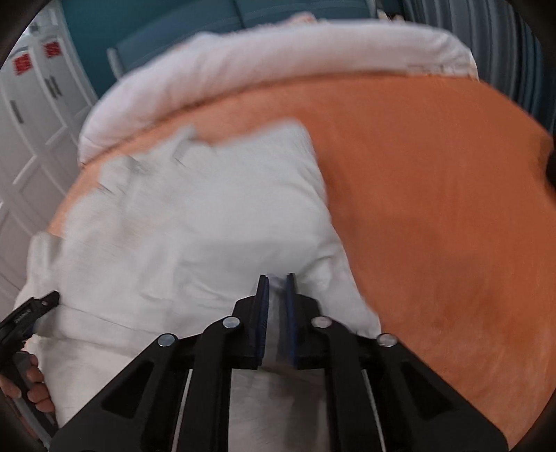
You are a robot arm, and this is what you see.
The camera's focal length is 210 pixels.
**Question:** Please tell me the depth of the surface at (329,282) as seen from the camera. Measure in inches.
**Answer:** approximately 4.7 inches

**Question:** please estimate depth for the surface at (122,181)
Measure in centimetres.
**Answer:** approximately 27.0 centimetres

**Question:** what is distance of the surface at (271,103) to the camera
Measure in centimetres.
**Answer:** approximately 38.6 centimetres

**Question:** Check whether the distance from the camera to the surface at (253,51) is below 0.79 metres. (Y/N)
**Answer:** Y

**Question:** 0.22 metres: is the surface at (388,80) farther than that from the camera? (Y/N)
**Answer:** Y

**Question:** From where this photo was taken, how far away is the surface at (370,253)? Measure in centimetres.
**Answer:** approximately 15.2 centimetres

